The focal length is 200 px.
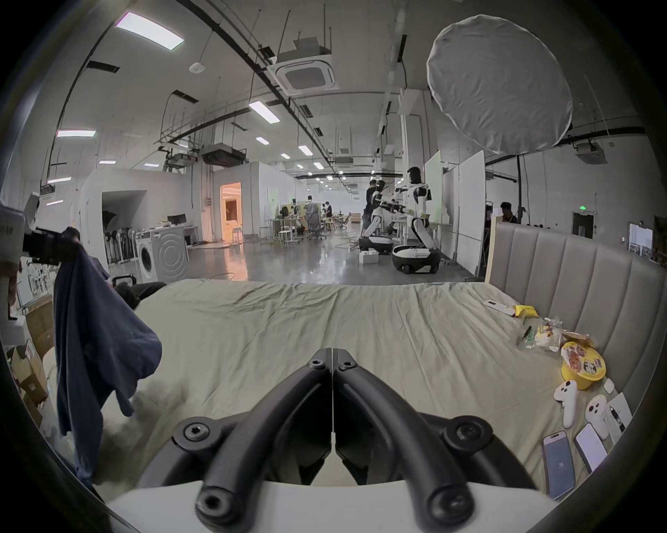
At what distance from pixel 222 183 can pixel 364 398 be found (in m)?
8.15

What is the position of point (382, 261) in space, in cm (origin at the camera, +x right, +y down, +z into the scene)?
(86.1, -9.0, 341.2)

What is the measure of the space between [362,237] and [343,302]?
10.775 ft

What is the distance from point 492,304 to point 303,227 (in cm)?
604.4

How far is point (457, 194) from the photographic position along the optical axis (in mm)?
2809

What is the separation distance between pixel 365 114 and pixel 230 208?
236.56 inches

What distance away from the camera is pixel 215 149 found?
4.90m

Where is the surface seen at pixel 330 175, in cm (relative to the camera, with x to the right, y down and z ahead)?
(-11.0, -333.7, 672.3)

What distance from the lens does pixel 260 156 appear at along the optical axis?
6670mm

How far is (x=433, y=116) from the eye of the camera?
174.05 inches

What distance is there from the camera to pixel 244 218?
6.56 m

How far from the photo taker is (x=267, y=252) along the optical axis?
4.62 m

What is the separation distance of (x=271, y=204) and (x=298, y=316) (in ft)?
22.90

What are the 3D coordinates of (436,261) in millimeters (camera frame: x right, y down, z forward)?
(1458, -72, 2553)

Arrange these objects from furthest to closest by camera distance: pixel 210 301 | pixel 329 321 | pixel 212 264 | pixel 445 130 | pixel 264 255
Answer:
pixel 445 130 → pixel 264 255 → pixel 212 264 → pixel 210 301 → pixel 329 321

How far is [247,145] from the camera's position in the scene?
240.25 inches

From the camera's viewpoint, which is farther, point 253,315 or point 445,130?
point 445,130

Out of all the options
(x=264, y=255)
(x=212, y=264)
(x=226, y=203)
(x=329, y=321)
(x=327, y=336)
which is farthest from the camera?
(x=226, y=203)

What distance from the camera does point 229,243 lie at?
19.496 feet

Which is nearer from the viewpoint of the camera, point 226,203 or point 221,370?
point 221,370

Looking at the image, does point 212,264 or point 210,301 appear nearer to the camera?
point 210,301

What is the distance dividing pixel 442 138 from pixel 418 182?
14.653ft

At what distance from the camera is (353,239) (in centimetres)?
558.5
